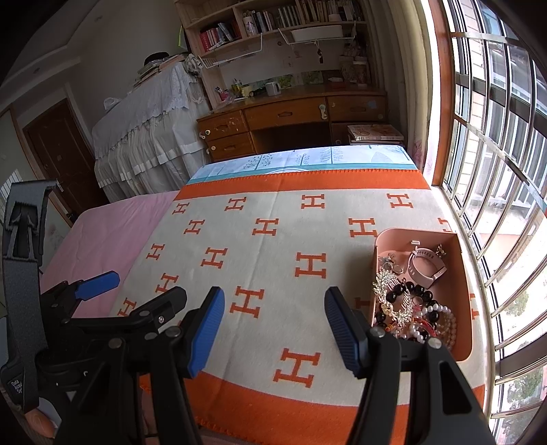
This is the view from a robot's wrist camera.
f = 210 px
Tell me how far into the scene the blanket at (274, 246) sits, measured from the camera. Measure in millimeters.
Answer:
Depth: 348 mm.
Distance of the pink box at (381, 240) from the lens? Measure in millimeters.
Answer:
Roughly 258 mm from the viewpoint.
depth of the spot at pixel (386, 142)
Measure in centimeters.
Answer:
The depth is 78.4 cm.
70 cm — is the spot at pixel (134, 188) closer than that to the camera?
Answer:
no
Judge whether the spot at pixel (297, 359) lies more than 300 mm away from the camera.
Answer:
no
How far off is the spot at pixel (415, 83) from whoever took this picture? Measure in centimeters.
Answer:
44.4 cm.
